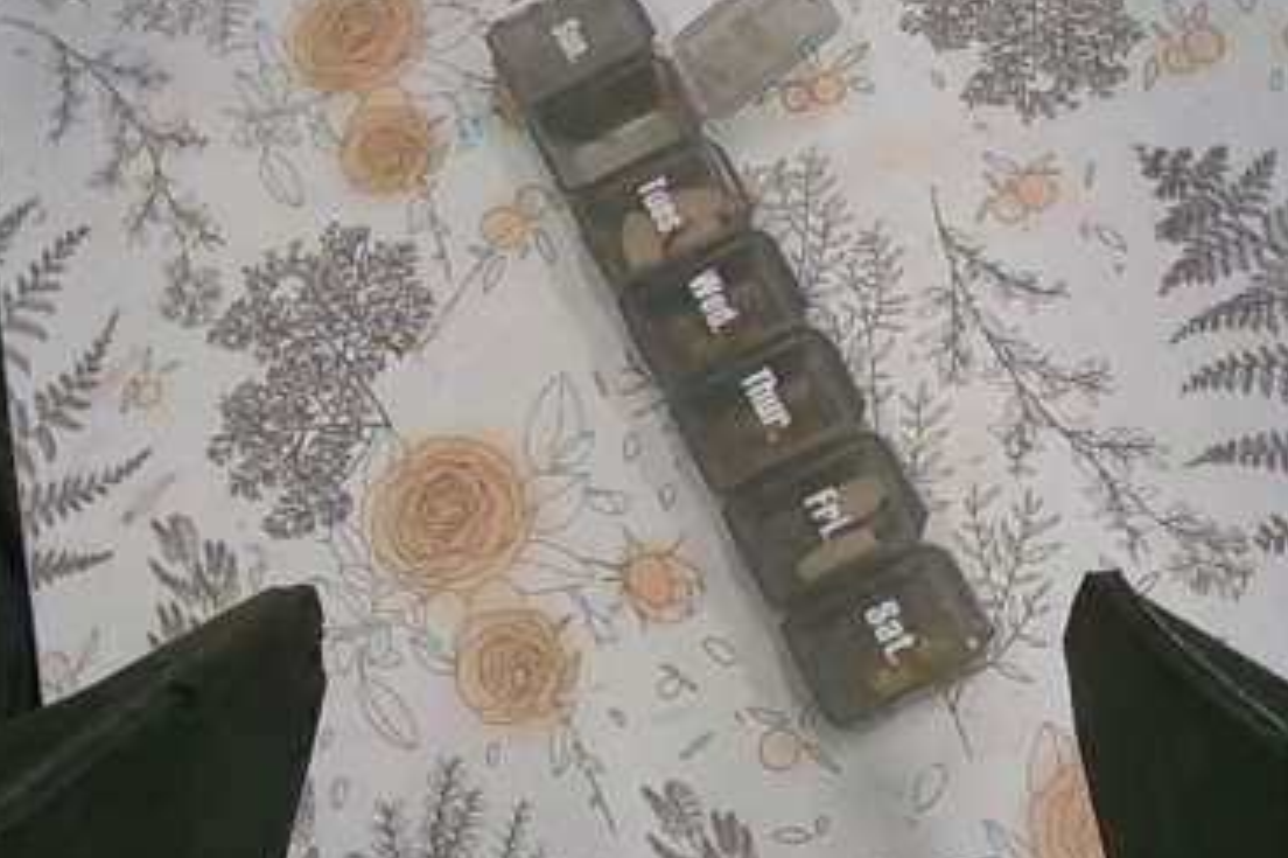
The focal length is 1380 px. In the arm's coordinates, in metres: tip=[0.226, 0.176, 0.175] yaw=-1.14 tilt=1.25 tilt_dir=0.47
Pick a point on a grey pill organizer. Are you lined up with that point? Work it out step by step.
Grey pill organizer: at (764, 400)
Spot straight below the gripper: (794, 803)
Gap right in the image ≈ -0.003 m
Gap up in the image ≈ 0.084 m
Image right, in the arm's axes = (cos(yaw), sin(yaw)) = (cos(-1.14), sin(-1.14)) = (0.418, -0.909)
Image up, in the arm's axes = (-sin(yaw), cos(yaw)) = (0.909, 0.418)
Move = gap right × image right + gap up × image up = -0.003 × (0.418, -0.909) + 0.084 × (0.909, 0.418) = (0.075, 0.038) m
New position = tip + move = (0.226, 0.176) + (0.075, 0.038) = (0.301, 0.214) m
Distance to move = √(0.075² + 0.038²) = 0.084 m
Lined up (within 0.02 m)? 0.084 ≥ 0.02, so no
